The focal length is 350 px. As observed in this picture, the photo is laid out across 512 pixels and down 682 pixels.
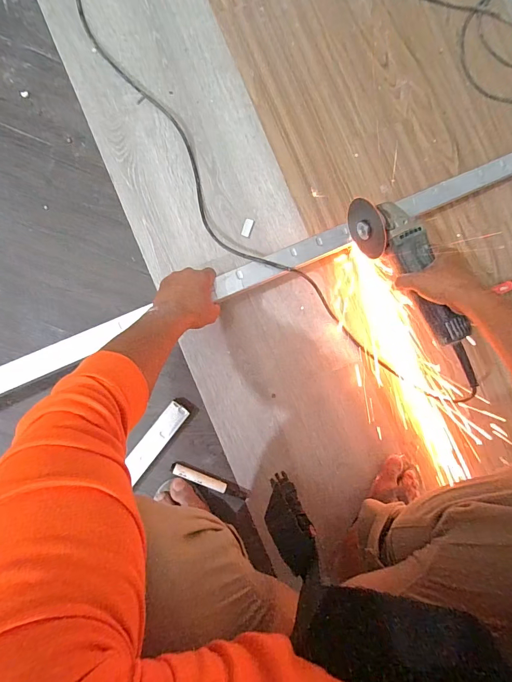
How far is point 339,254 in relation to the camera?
67.3cm

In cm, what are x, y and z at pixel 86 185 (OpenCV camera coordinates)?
(-30.6, -28.0, 63.7)

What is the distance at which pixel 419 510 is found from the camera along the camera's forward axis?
1.310ft

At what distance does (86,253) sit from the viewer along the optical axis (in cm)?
63.3

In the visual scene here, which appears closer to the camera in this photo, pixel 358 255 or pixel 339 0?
pixel 358 255

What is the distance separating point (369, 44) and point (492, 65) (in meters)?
0.257

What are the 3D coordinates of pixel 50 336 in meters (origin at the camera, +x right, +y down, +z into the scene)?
(-0.359, -0.009, 0.616)

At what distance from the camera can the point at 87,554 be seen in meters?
0.208

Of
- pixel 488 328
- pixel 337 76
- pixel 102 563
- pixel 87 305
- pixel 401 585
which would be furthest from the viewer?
pixel 337 76

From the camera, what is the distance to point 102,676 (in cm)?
15.9

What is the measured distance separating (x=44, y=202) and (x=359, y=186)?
58.3 cm

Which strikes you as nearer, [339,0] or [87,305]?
[87,305]

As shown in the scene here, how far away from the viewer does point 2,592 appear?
0.599ft

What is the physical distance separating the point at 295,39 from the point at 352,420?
0.743m

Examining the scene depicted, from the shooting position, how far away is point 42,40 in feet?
2.103

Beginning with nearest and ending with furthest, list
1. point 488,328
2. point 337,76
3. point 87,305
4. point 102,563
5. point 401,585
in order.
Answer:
point 102,563 → point 401,585 → point 488,328 → point 87,305 → point 337,76

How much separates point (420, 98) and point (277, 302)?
50.6 cm

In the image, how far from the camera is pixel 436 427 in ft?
2.168

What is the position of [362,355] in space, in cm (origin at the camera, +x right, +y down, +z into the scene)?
(19.9, 2.8, 66.4)

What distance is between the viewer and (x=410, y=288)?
1.756 feet

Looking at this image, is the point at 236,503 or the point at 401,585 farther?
the point at 236,503

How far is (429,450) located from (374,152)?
0.588m

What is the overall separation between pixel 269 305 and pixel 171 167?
1.035 feet
